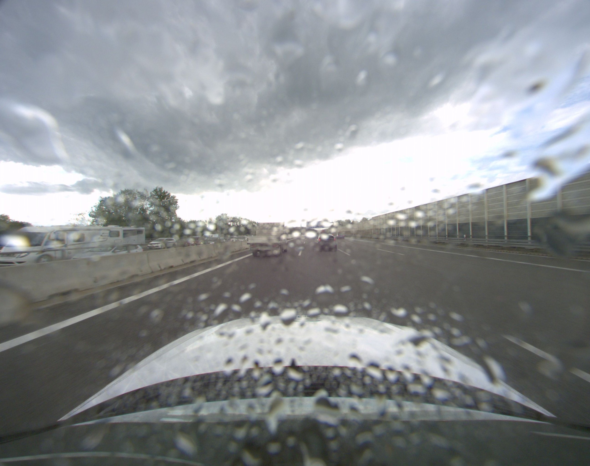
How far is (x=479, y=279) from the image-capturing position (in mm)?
7114

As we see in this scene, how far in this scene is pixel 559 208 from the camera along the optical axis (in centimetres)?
1487

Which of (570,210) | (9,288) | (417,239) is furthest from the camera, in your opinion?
(417,239)

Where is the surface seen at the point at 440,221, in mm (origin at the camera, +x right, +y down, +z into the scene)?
(18228, -1283, 28435)

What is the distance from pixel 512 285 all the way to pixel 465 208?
21.7m

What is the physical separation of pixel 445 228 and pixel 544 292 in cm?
2517

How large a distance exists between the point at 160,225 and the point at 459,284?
8859 centimetres

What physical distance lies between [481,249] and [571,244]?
5.15 m

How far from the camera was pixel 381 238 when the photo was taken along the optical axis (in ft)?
162

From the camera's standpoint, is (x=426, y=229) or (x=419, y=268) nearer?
(x=419, y=268)

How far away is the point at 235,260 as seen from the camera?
12738 millimetres

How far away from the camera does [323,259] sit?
12.6m

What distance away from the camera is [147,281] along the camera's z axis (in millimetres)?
7365

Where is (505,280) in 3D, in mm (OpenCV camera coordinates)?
(6416, 1508, 6862)

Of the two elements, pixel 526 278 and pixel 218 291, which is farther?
pixel 526 278

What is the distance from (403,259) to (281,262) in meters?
7.04

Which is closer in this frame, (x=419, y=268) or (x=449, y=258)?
(x=419, y=268)

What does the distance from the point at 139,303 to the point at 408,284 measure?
23.0 ft

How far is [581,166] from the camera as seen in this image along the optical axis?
13671 millimetres

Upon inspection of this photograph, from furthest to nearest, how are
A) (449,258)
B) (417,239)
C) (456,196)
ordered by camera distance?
(417,239), (456,196), (449,258)

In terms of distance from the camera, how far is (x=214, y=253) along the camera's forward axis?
14.1 metres

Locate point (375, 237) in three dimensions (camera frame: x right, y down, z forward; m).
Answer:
(17.90, 1.29, 51.89)

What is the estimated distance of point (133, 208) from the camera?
68.2 metres
